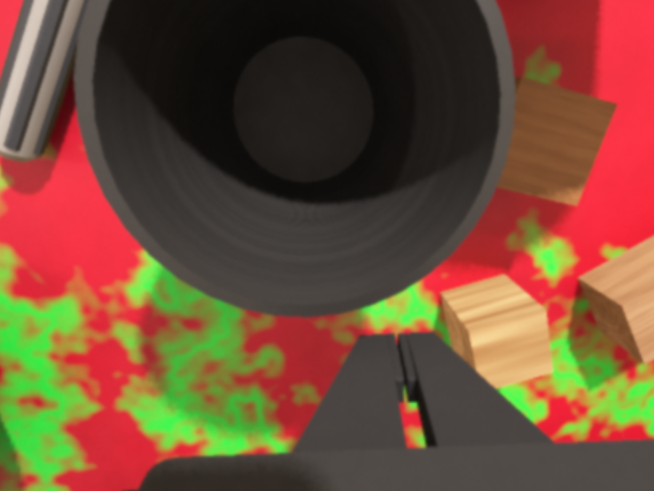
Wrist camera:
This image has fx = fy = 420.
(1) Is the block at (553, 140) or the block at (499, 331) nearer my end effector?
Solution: closer: the block at (499, 331)
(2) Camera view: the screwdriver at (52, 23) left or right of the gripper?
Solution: Left for the screwdriver at (52, 23).
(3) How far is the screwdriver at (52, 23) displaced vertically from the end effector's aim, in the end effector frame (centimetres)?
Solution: Around 8.4 cm up, I think.
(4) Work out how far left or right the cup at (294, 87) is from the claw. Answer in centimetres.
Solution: My estimate is 3.3 cm to the left.
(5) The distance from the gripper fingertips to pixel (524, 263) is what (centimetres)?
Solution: 10.2 cm from the fingertips.
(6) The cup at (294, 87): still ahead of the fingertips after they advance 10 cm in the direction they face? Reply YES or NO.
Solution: NO
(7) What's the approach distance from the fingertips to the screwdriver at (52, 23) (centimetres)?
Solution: It's 4.2 cm.
